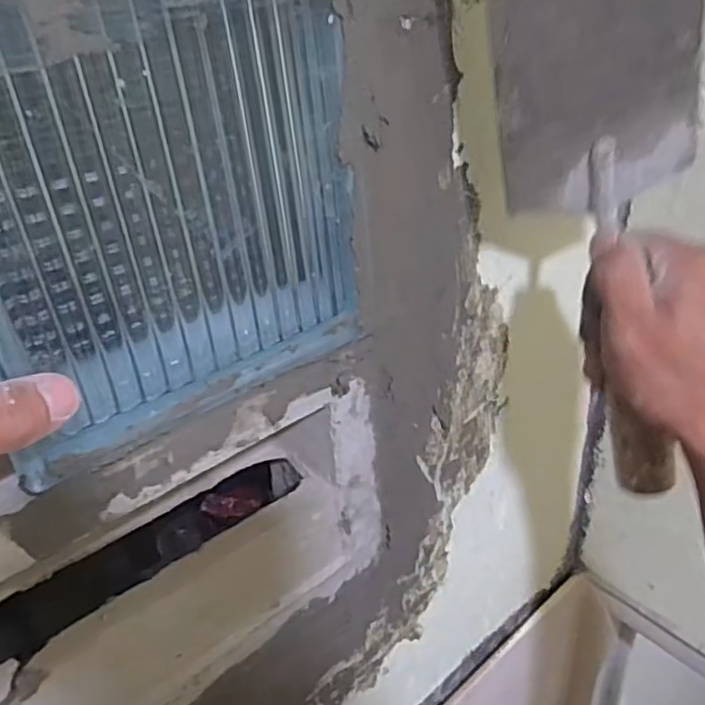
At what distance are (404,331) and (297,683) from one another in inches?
9.90

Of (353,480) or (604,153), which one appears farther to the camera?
(353,480)

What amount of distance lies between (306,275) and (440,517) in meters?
0.241

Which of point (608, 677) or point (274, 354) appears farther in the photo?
point (608, 677)

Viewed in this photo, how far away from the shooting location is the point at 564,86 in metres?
0.308

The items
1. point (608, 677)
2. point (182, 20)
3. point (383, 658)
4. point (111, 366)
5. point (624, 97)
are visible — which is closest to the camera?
point (182, 20)

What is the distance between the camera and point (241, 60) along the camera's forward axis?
0.269 meters

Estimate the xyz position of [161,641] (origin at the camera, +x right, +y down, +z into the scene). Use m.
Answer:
(-0.101, 0.155, 0.351)

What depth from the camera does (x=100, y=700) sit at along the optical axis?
1.093 ft

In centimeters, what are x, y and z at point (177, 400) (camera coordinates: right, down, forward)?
(-7.8, 2.3, 29.9)

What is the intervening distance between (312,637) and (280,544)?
0.086 m

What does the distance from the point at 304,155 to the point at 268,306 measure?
0.071m

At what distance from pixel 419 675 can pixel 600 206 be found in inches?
16.16

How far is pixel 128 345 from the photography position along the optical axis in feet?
0.924

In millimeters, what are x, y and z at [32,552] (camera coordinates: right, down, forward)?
(-133, 84, 276)

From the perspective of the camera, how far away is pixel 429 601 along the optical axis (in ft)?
1.700

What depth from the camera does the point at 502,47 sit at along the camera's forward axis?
0.295 m

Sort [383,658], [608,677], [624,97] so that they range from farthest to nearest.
[608,677] > [383,658] > [624,97]

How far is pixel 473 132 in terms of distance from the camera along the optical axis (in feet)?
1.176

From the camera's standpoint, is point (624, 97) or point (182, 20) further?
point (624, 97)

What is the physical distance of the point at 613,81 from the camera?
308mm

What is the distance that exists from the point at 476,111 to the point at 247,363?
18.0 cm

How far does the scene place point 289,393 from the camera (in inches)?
13.34
